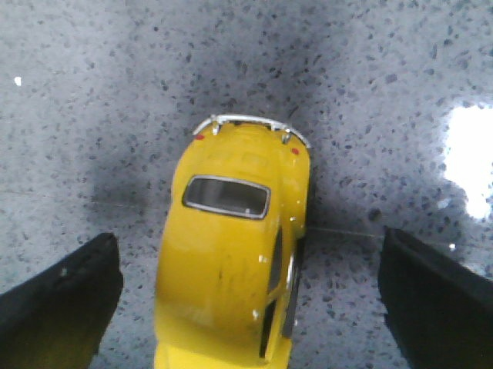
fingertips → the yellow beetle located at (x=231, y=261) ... 2.0 cm
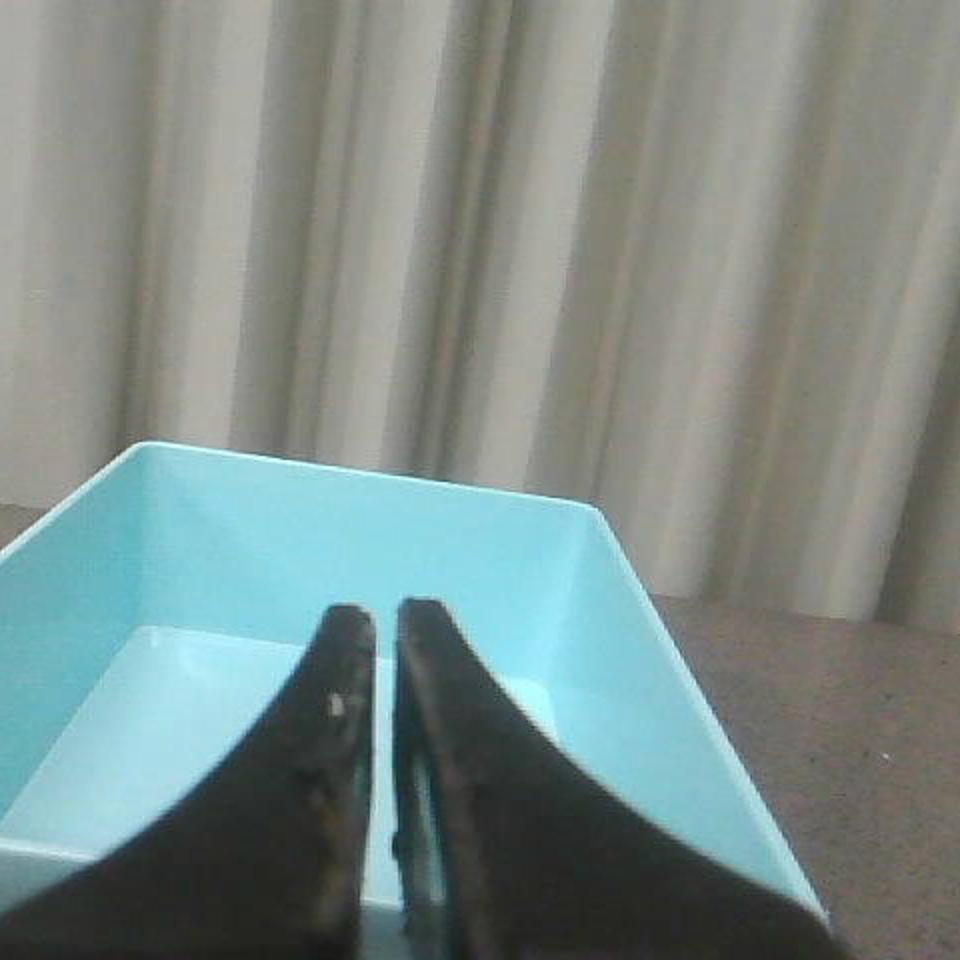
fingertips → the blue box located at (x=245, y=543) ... 39.6 cm
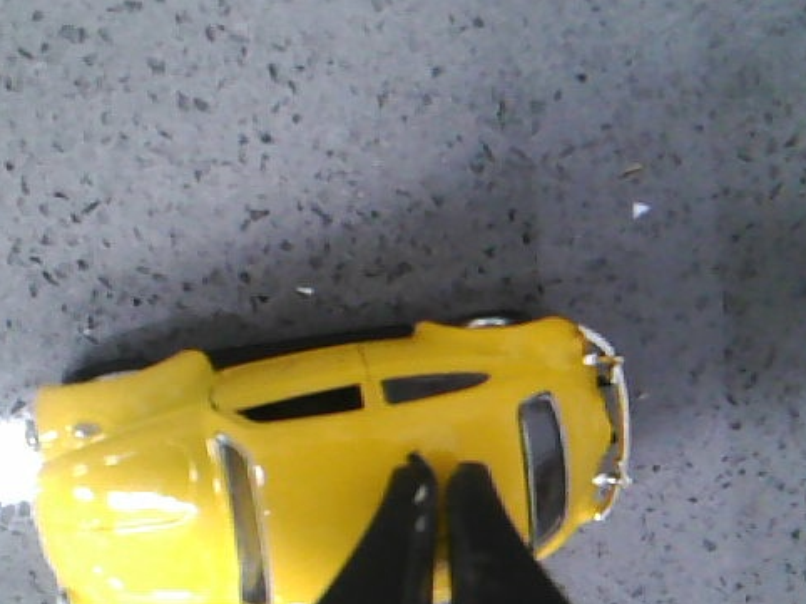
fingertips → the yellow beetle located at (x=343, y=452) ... 1.8 cm
